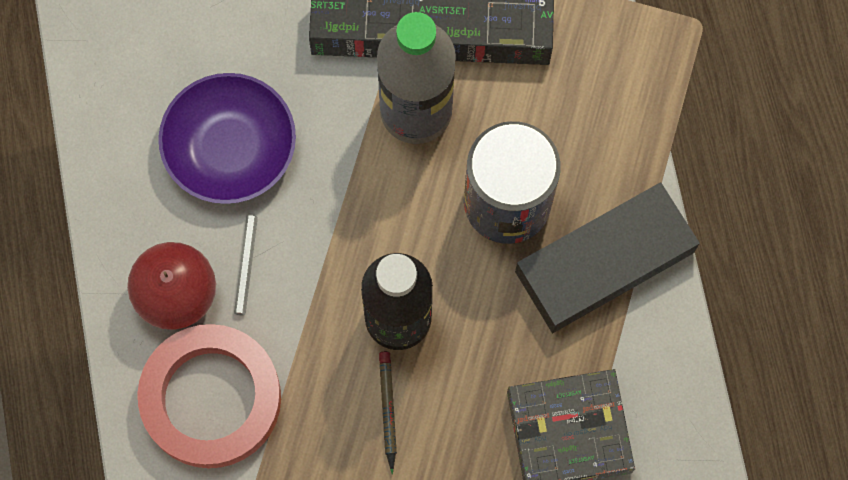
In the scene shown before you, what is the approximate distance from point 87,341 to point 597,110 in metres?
0.473

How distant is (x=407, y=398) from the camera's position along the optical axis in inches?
59.31

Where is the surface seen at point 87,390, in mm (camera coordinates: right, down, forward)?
(-451, 202, 2458)

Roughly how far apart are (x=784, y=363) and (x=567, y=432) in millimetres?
1066

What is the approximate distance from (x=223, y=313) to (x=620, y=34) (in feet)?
1.372

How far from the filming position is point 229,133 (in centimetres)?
156.1

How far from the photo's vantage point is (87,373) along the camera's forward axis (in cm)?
246.3

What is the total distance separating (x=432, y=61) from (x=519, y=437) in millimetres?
309

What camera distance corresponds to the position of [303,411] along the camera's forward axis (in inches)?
59.18

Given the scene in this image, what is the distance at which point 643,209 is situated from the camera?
1.514m

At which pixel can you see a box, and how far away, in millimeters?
(461,20), 1548 millimeters

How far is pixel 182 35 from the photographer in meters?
1.588

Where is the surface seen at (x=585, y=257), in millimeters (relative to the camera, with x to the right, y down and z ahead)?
(132, 14, 1504)

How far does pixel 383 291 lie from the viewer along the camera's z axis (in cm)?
138.4

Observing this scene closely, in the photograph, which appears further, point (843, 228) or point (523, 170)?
point (843, 228)

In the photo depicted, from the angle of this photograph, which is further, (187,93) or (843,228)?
(843,228)

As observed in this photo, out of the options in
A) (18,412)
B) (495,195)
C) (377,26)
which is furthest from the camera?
(18,412)

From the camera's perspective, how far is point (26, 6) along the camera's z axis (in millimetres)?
2598
